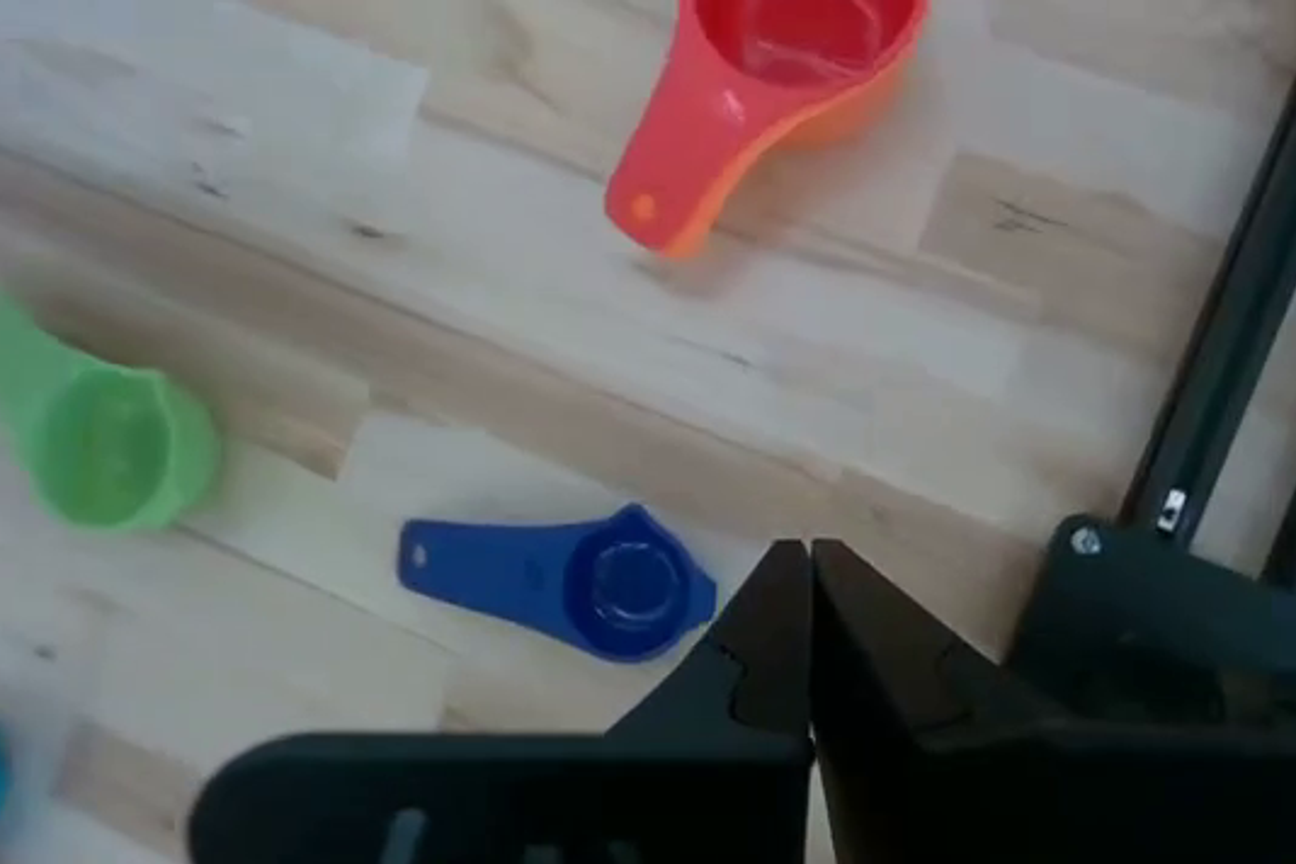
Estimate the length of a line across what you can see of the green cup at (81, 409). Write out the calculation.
Real size ≈ 5.9 cm
Edges: (39, 493), (105, 363)
Size in the image = √((105 − 39)² + (493 − 363)²) = 146 px
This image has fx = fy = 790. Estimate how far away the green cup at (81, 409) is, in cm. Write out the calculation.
Distance = focal length × real size ÷ size in the image = 790 × 5.9 ÷ 146 = 31.9 cm
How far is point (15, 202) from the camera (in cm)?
35.2
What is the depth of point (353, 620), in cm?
32.9
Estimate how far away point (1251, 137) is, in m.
0.297
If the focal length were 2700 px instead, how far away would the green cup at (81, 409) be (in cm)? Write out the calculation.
Distance = focal length × real size ÷ size in the image = 2700 × 5.9 ÷ 146 = 109.1 cm
